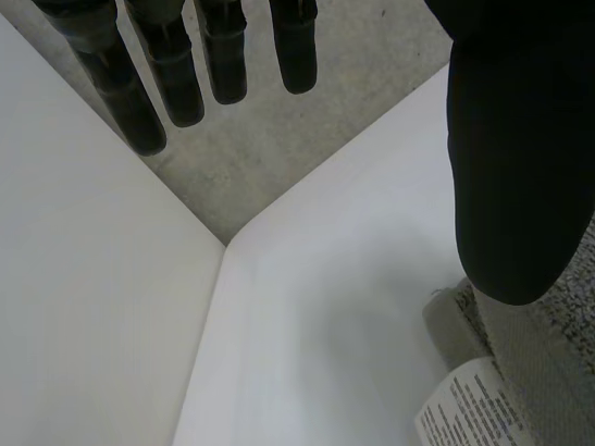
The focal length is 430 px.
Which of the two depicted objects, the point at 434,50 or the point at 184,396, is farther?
the point at 434,50

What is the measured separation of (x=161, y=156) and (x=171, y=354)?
302 mm

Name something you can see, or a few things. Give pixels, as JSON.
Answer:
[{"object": "white care label", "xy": [480, 430]}]

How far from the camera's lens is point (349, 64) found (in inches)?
21.36

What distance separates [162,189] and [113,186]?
0.098m

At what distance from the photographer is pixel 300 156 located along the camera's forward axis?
1.907 ft

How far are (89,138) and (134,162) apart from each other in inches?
2.54

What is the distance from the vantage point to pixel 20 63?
460 millimetres

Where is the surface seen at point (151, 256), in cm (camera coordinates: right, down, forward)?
(-14.8, 3.4, 43.4)

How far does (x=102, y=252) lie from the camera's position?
1.226 feet

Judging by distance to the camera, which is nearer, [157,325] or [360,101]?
[157,325]

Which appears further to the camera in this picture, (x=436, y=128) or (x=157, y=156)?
(x=157, y=156)

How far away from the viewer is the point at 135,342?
33.7 centimetres

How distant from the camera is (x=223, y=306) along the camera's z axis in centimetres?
42.8

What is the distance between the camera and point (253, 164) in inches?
22.97

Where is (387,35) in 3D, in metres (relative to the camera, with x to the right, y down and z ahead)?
(0.113, -0.236, 0.532)

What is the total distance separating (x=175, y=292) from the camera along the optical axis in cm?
42.7

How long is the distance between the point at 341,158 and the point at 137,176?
251 mm
